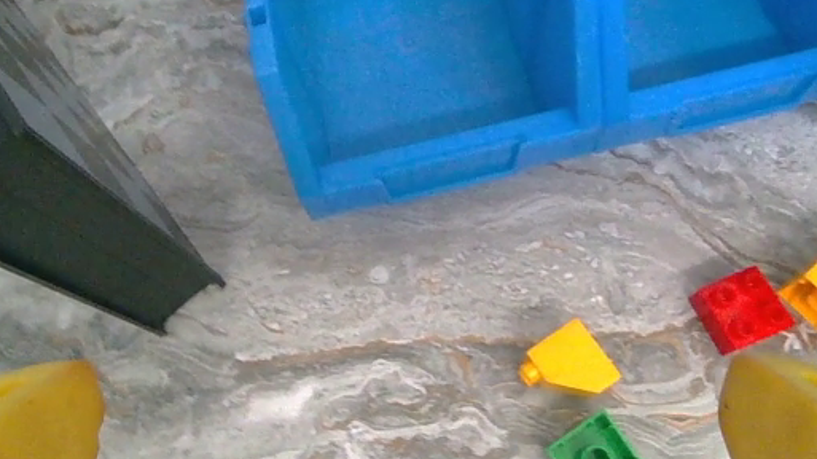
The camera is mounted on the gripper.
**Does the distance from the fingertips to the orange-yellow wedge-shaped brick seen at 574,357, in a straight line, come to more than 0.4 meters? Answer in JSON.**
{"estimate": false}

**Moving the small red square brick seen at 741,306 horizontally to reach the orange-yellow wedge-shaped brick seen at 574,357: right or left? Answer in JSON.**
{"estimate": "left"}

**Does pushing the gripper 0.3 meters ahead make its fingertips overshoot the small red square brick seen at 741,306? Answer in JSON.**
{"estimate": true}

